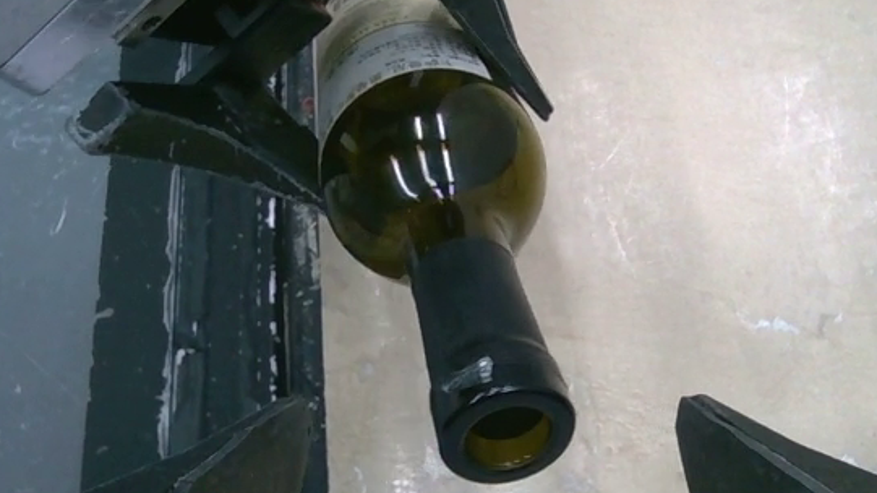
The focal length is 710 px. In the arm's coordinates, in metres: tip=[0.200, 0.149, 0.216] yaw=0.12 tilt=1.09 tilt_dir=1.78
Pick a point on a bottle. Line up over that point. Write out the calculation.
Bottle: at (440, 175)
Going straight down, the gripper lands at: (492, 413)
Gap right in the image ≈ -0.020 m
Gap up in the image ≈ 0.069 m
Image right, in the arm's axes = (cos(yaw), sin(yaw)) = (cos(0.12), sin(0.12)) = (0.993, 0.120)
Image up, in the arm's axes = (-sin(yaw), cos(yaw)) = (-0.120, 0.993)
Move = gap right × image right + gap up × image up = -0.020 × (0.993, 0.120) + 0.069 × (-0.120, 0.993) = (-0.028, 0.066) m
Target = tip + move = (0.200, 0.149) + (-0.028, 0.066) = (0.172, 0.215) m
Length of the move = √((-0.028)² + 0.066²) = 0.072 m
Already lined up (within 0.02 m)? 0.072 ≥ 0.02, so no
